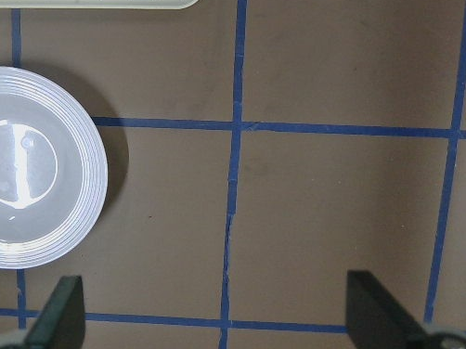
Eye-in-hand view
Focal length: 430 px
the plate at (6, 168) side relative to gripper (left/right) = left
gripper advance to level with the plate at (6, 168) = 32.8cm
